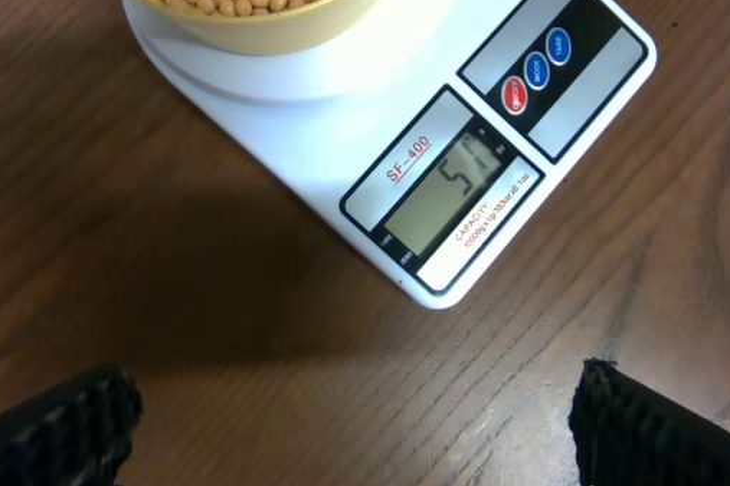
With the camera at the origin and axes x right, y up, z forward, what are the coordinates of the display in inches? Answer: (1.4, 0.7, 7.1)
